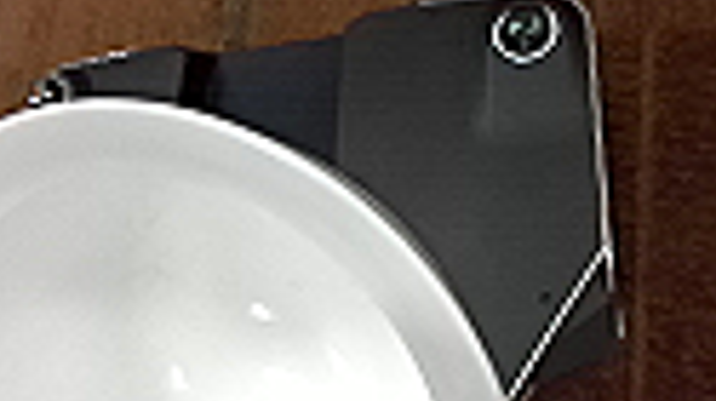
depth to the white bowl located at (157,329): 6.4 in.
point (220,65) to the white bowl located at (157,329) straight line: 20.3 in.
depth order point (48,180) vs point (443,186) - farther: Point (443,186).
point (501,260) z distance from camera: 15.9 in.
